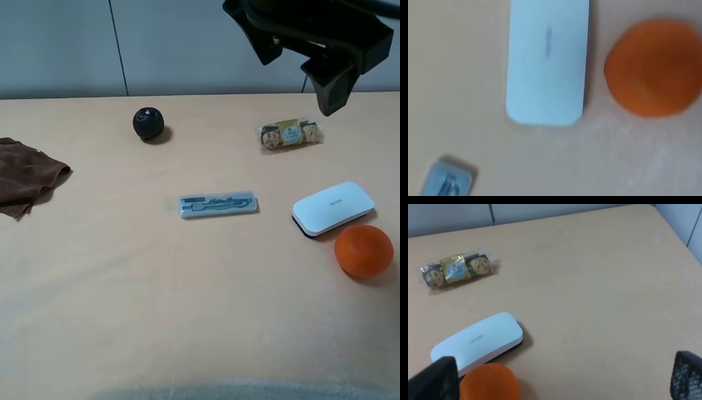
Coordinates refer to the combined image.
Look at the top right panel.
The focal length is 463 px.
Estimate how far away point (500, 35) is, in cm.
35.7
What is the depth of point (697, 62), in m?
0.322
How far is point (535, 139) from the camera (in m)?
0.353
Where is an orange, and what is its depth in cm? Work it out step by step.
Pixel: (657, 65)
Opposite edges: (621, 105), (695, 30)
Size in the image = √((695 - 621)² + (105 - 30)²) = 105 px
True size ≈ 7.2 cm
Depth = focal length · true size / size in the image = 463 · 7.2 / 105 = 31.7 cm
